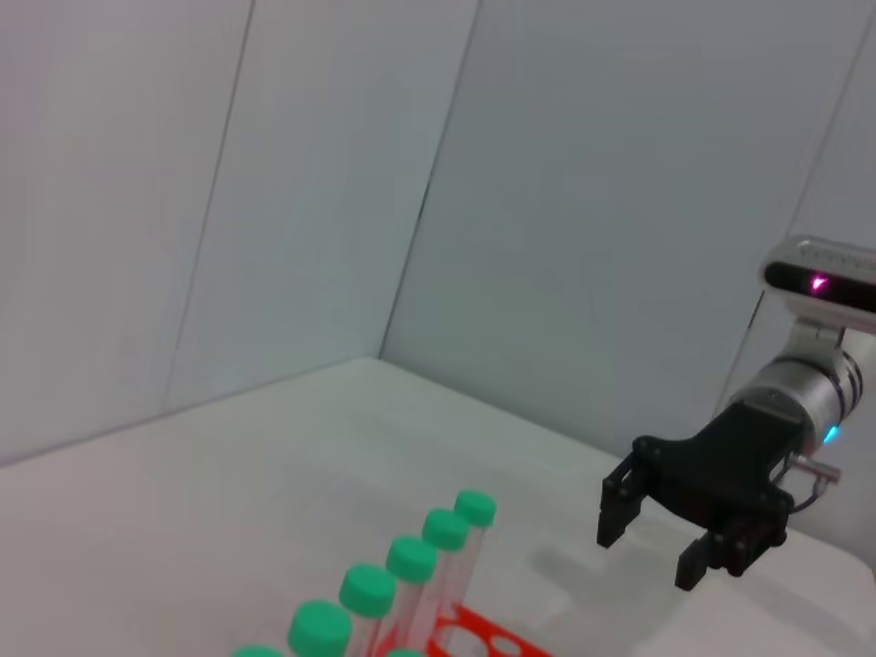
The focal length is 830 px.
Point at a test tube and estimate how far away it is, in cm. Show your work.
Location: (320, 630)
Edge pixels: (290, 628), (352, 628)
Size in pixels = 352 − 290 = 62 px
True size ≈ 2.1 cm
Distance = focal length × true size ÷ size in pixels = 830 × 2.1 ÷ 62 = 28.1 cm
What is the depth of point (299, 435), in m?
0.72
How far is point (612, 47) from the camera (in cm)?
88.6
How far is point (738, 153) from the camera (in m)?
0.85
